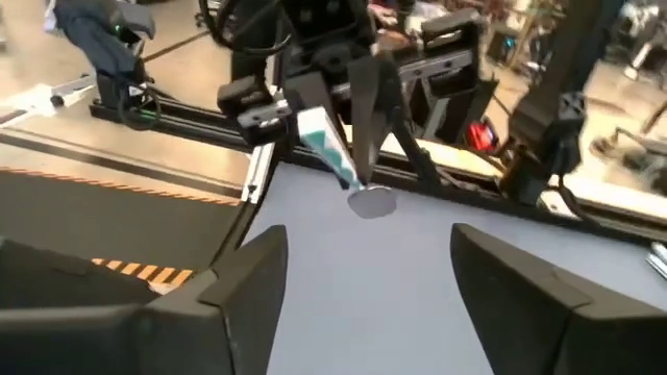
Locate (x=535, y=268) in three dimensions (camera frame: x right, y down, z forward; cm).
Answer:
(4.4, 1.8, 7.4)

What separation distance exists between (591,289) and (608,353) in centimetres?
1.7

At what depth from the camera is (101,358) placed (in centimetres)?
3.7

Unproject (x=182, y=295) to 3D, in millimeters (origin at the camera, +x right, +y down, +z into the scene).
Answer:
(-29, 21, 65)

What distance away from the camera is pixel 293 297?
30.6 centimetres

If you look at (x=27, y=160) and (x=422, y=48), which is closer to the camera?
(x=422, y=48)

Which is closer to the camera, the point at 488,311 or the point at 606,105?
the point at 488,311

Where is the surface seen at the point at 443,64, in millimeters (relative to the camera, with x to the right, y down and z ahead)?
(69, -76, 212)

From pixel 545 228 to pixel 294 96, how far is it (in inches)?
17.25

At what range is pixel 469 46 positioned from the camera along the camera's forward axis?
0.207 metres

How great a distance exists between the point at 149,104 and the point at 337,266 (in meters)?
0.384

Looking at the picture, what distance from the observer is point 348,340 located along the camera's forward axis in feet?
0.925

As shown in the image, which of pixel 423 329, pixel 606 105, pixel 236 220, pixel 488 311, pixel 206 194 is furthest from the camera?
pixel 606 105

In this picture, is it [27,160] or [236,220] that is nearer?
[236,220]

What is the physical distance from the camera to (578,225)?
485 millimetres

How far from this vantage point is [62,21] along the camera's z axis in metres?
0.451

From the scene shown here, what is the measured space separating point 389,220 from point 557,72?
0.848ft

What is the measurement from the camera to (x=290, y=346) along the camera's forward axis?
0.880 ft

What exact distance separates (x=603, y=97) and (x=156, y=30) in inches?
200.26

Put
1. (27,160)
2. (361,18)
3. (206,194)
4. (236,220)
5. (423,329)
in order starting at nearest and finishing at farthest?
(361,18), (423,329), (236,220), (206,194), (27,160)

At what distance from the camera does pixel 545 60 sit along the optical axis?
398mm

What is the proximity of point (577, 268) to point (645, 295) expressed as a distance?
0.076m

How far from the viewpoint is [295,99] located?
0.690ft
